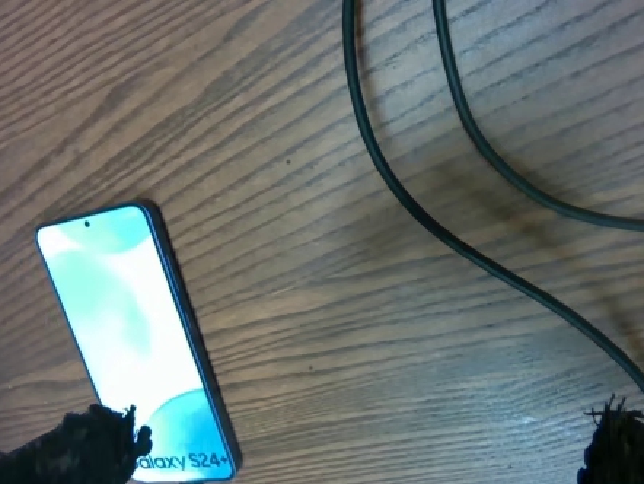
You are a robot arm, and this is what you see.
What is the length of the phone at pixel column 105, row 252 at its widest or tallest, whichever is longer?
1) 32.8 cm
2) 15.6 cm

2) 15.6 cm

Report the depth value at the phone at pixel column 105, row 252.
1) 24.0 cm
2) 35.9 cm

1) 24.0 cm

